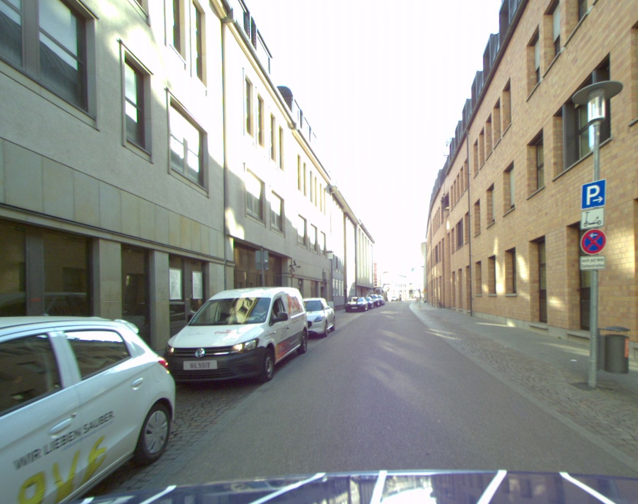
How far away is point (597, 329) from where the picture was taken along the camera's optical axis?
7.82 metres

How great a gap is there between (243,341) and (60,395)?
3615 mm

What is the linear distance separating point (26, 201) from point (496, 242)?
16857 mm

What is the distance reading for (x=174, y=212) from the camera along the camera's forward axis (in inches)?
428

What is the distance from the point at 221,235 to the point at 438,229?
100.0 ft

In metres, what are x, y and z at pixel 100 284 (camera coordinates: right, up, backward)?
(-4.26, -0.73, -8.01)

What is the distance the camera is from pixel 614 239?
7270 mm

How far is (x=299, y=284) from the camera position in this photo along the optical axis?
23.5 m

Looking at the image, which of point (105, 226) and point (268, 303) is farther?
point (105, 226)

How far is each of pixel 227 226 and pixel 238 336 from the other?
837 centimetres

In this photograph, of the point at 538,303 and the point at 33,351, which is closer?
the point at 33,351

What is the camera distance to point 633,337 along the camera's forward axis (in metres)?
6.37

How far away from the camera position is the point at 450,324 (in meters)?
18.7

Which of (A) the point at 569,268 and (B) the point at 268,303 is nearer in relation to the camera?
(B) the point at 268,303

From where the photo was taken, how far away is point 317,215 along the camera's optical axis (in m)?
29.1

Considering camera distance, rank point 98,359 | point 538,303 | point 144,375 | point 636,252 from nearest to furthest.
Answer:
point 98,359, point 144,375, point 636,252, point 538,303

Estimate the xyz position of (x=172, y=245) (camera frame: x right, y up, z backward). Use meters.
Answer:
(-3.85, 0.11, -10.69)

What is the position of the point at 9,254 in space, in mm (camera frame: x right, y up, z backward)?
(-4654, -113, -6490)

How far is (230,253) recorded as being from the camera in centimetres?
1449

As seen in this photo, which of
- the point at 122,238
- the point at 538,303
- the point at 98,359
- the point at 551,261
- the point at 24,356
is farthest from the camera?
the point at 538,303

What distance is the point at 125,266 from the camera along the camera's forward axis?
8.98 m

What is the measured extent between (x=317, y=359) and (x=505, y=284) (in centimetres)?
1079

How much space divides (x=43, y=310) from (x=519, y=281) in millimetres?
14489
